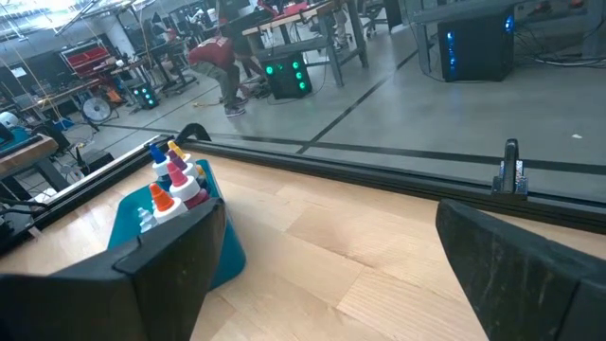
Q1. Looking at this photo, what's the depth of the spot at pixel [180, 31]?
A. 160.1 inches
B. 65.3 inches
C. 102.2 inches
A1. A.

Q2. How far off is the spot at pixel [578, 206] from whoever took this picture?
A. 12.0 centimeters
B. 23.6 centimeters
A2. B.

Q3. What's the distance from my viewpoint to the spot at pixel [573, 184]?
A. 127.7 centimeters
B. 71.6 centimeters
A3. A.

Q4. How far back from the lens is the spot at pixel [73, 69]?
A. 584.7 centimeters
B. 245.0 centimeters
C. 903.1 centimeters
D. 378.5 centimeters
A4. D.

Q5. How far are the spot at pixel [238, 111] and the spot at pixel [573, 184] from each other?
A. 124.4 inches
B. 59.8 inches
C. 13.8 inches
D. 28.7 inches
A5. A.

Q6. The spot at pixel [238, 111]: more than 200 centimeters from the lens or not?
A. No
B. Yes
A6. B.

